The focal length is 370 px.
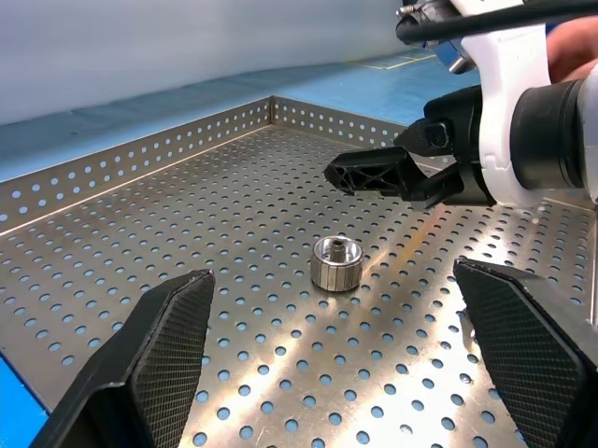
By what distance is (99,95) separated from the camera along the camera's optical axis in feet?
1.884

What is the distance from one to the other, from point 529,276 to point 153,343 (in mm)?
79

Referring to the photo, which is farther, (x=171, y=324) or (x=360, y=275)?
(x=360, y=275)

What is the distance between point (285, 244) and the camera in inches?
11.30

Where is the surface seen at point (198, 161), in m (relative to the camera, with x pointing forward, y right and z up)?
(0.409, -0.112, 0.074)

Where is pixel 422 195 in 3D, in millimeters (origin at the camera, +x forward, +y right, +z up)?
(191, 65, 17)

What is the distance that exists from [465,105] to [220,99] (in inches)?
19.98

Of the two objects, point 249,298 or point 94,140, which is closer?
point 249,298

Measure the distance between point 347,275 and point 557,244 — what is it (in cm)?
18.7

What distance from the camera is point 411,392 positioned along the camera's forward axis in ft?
0.610

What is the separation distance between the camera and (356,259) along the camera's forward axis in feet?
0.788

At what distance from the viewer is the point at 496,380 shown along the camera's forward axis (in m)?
0.084

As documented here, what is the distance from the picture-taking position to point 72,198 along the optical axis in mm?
329

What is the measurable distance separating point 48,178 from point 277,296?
230mm

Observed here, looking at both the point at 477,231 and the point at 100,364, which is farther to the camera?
the point at 477,231

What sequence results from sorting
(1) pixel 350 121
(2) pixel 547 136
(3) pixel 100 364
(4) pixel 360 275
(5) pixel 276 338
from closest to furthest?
(3) pixel 100 364 < (2) pixel 547 136 < (5) pixel 276 338 < (4) pixel 360 275 < (1) pixel 350 121

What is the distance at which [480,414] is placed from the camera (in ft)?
0.581

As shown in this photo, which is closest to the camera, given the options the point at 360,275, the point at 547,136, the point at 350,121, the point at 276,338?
the point at 547,136

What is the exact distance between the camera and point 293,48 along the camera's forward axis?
81.3 centimetres

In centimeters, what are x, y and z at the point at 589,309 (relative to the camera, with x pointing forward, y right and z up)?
(23.3, 18.7, -5.2)

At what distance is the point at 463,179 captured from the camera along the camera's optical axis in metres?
0.187

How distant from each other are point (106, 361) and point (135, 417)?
0.011 m

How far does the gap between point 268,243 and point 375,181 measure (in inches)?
4.28
